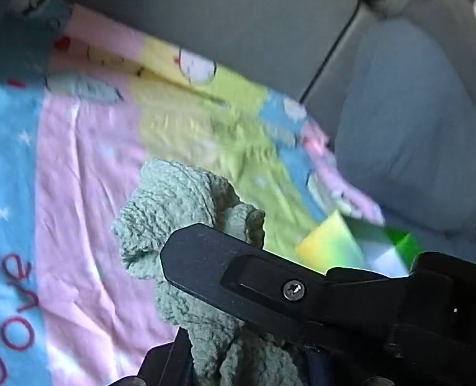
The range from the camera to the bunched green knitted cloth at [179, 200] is 11.8cm.
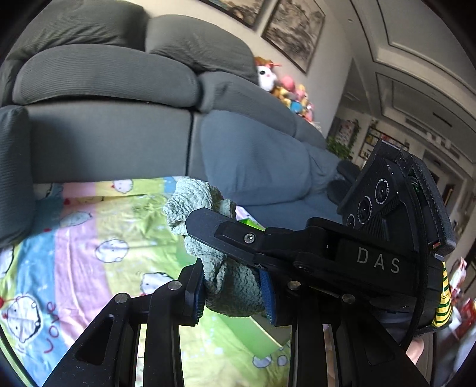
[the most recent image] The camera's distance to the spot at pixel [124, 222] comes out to 41.0cm.
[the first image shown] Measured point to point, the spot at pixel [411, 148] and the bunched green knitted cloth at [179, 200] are 63.9cm apart.
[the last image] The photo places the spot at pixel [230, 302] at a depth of 9.7cm.
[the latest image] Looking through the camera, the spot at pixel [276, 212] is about 75.9cm away.
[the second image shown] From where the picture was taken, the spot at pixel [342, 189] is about 129.0cm away.
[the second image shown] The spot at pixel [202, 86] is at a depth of 60.6cm.
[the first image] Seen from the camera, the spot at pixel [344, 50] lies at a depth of 71.8cm.
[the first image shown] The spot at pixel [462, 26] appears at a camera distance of 74.1cm.
